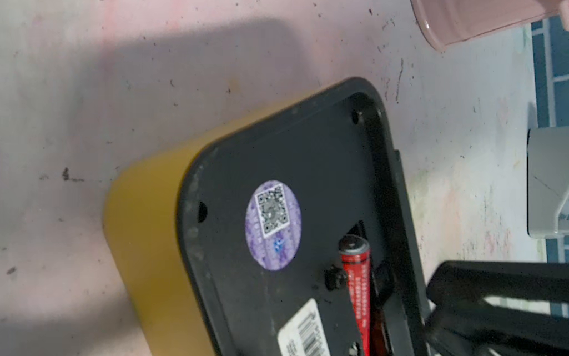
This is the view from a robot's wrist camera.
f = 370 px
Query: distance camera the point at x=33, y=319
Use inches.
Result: 3.3 in or so.
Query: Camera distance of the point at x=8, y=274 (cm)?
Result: It's roughly 7.9 cm from the lens.
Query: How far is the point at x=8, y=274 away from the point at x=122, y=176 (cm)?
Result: They're about 3.6 cm apart.
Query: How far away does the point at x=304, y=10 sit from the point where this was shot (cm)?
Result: Depth: 17.5 cm.
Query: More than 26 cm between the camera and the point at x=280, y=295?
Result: no
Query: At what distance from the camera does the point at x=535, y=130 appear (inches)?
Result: Looks like 20.2 in.
